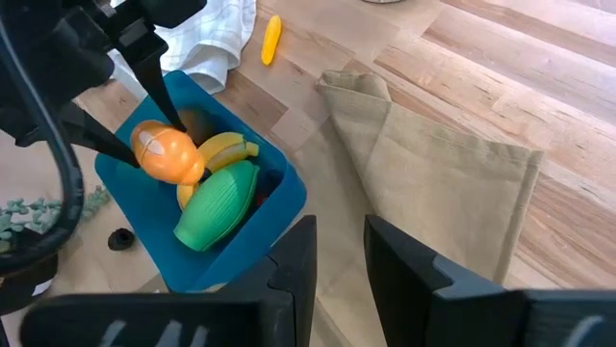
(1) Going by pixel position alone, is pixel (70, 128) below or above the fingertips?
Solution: above
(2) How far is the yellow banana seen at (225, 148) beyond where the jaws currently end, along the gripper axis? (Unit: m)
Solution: approx. 0.187 metres
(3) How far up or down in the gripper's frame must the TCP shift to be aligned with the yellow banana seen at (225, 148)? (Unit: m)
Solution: 0.025 metres down
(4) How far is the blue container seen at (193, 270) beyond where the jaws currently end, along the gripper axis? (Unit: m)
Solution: approx. 0.114 metres
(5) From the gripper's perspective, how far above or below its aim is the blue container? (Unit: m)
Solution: 0.107 metres down
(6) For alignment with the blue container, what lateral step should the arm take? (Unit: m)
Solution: 0.109 metres left
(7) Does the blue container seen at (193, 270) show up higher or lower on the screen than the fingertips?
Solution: lower
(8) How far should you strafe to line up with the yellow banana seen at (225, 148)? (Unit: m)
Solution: 0.094 metres left
